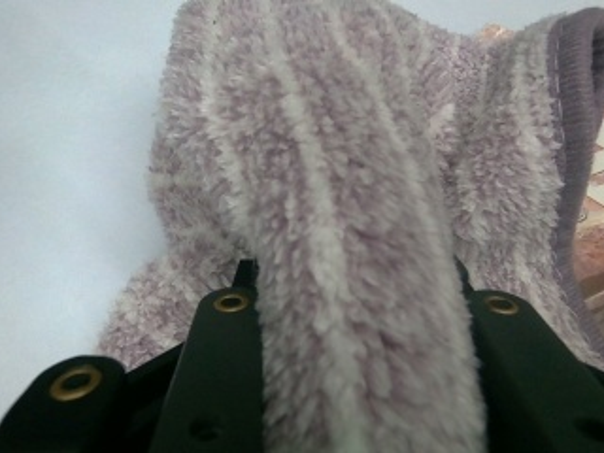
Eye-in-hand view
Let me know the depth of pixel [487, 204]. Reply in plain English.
Relative to the camera, pixel [487, 204] sits at a depth of 0.095 metres.
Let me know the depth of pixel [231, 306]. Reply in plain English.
Relative to the camera, pixel [231, 306] sits at a depth of 0.074 metres.
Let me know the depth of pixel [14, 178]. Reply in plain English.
Relative to the camera, pixel [14, 178] sits at a depth of 0.135 metres.
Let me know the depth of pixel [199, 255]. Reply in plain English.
Relative to the camera, pixel [199, 255] sits at a depth of 0.093 metres.
